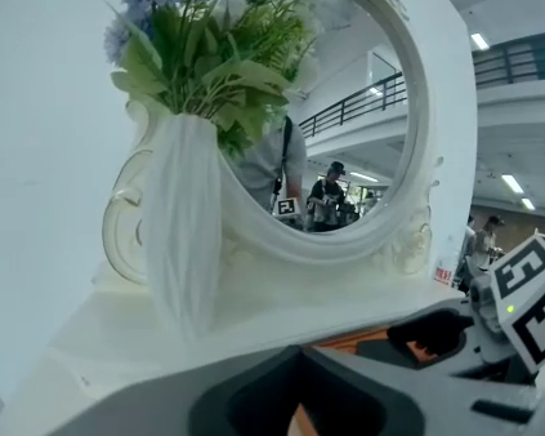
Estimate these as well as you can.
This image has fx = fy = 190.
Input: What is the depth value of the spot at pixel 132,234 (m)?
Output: 0.231
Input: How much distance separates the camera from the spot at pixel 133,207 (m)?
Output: 0.230
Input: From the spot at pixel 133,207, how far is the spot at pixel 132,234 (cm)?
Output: 3.5
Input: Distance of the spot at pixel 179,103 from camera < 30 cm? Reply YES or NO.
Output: YES
